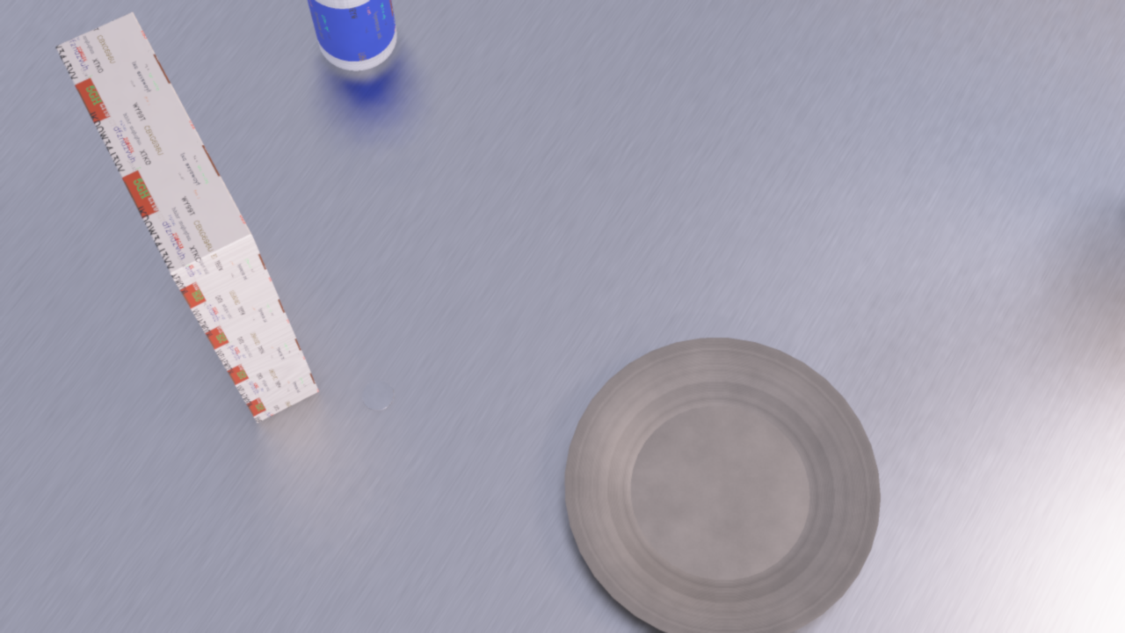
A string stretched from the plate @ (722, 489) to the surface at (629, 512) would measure 0.075 metres.
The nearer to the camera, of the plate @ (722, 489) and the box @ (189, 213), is the box.
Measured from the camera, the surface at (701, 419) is 1.189 metres away.
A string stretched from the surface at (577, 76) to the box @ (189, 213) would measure 0.475 metres.
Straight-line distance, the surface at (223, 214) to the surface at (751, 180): 0.508 metres.
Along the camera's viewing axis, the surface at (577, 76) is 1.306 metres out.
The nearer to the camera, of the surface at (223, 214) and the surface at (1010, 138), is the surface at (223, 214).
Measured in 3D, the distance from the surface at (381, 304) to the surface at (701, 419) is 0.275 metres.
